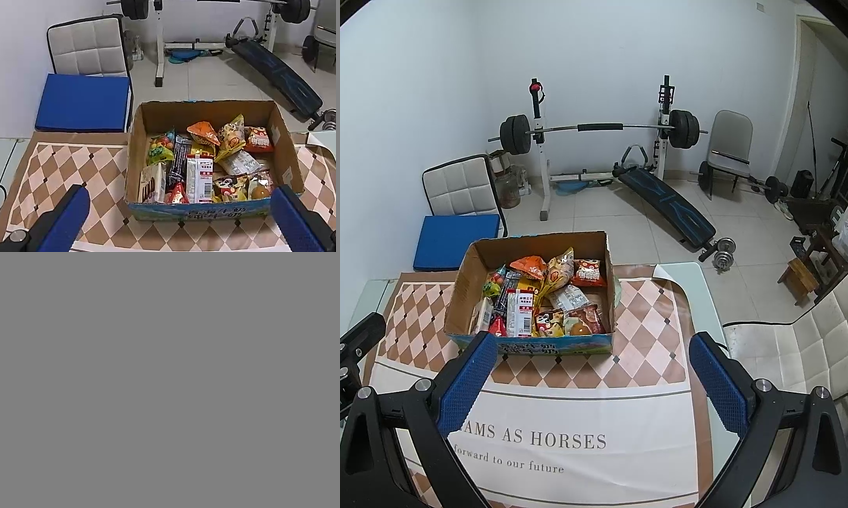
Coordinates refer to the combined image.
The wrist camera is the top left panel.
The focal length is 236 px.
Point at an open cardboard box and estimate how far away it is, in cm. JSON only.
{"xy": [287, 150], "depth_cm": 46.9}
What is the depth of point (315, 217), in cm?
8.4
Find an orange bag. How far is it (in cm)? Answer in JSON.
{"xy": [203, 133], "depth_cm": 52.7}
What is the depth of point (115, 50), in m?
1.076
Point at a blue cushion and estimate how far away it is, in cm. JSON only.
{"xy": [84, 104], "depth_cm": 101.7}
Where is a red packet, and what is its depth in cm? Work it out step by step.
Location: (259, 141)
Endpoints: (259, 127), (259, 153)
Apparent size = 153 − 127 = 26 px
True size ≈ 6.3 cm
Depth = focal length × true size ÷ apparent size = 236 × 6.3 ÷ 26 = 57.2 cm
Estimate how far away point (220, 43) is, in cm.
215.0
